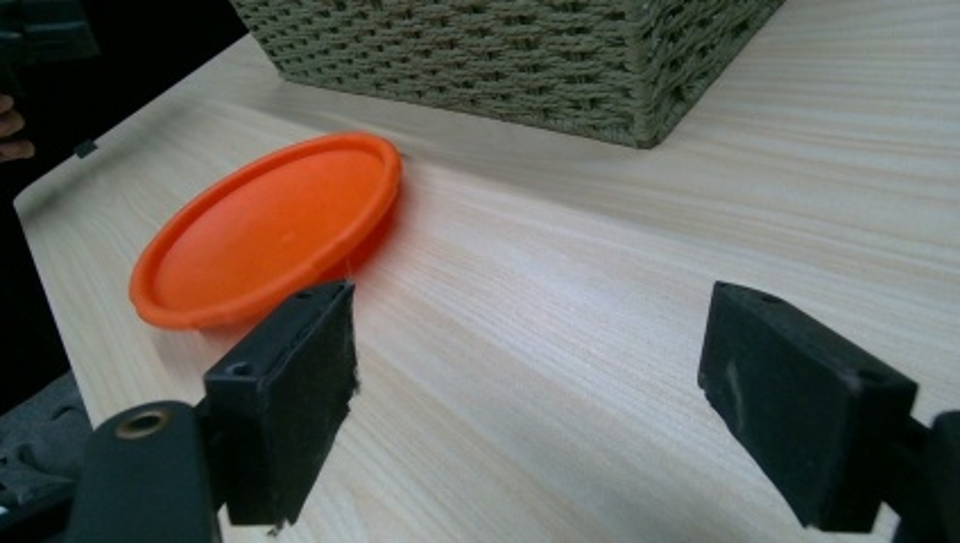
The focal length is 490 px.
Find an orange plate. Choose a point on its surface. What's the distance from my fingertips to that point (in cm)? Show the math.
Where the fingertips would meet: pixel (518, 300), depth ~ 11.2 cm
Orange plate: pixel (268, 229), depth ~ 27.4 cm
Forward = object depth - fingertip depth = 27.4 - 11.2 = 16.2 cm
Right of the fingertips ~ -12.6 cm
Down from the fingertips ~ -3.0 cm
Straight-line distance = sqrt(forward**2 + right**2 + down**2) = sqrt(16.2**2 + (-12.6)**2 + (-3.0)**2) = 20.7 cm
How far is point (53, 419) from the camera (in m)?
0.409
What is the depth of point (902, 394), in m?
0.061
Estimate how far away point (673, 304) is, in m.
0.163
